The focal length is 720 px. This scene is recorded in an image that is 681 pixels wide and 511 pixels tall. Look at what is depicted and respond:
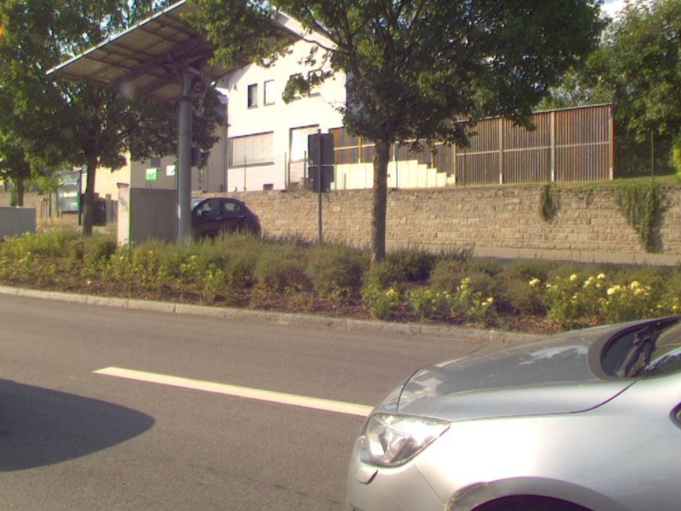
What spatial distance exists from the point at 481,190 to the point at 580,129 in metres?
3.89

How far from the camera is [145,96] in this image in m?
16.4

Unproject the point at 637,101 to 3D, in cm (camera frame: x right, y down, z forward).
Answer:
(899, -453, 2242)

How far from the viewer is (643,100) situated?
2217 cm

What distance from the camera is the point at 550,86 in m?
10.8

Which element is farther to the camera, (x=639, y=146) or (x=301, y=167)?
(x=301, y=167)

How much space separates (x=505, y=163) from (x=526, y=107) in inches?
670

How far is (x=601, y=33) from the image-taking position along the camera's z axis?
9695mm

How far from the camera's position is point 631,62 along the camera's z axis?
20249 mm

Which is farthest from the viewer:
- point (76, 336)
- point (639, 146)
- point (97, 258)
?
point (639, 146)

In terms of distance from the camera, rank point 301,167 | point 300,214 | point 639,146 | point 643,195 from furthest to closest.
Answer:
point 301,167 → point 300,214 → point 639,146 → point 643,195

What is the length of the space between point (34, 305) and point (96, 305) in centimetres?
97

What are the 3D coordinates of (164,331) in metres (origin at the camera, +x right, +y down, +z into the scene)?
(-2.21, 0.91, 8.97)

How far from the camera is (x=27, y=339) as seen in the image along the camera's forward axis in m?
8.40

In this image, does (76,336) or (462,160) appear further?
(462,160)

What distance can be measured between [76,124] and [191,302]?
8.04m

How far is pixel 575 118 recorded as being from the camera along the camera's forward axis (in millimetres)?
25565

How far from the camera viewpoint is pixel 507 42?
30.7ft

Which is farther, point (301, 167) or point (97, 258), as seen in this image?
point (301, 167)

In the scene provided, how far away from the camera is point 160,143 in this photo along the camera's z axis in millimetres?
18535

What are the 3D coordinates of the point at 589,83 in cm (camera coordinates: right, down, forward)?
(767, -513, 2271)

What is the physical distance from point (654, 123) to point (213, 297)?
15.8m

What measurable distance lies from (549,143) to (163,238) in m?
16.0
